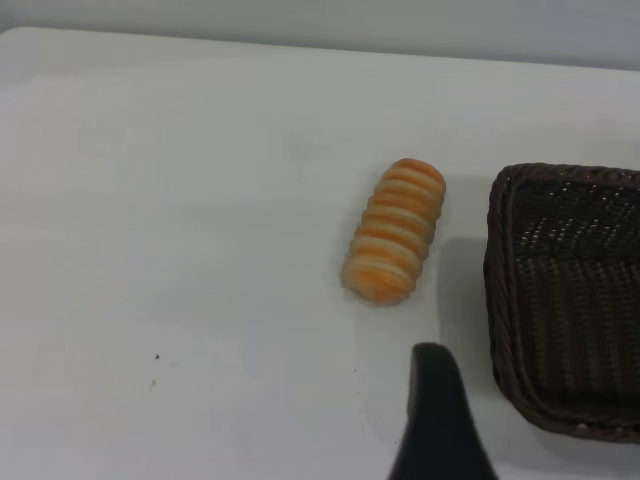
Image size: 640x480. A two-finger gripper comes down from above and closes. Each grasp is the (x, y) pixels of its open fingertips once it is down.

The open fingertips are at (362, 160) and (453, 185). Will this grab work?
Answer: No

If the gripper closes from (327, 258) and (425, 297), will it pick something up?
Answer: No

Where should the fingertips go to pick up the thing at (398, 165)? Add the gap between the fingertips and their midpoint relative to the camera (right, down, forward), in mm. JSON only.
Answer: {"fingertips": [[349, 217], [440, 250]], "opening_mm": 86, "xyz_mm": [60, -12, 546]}

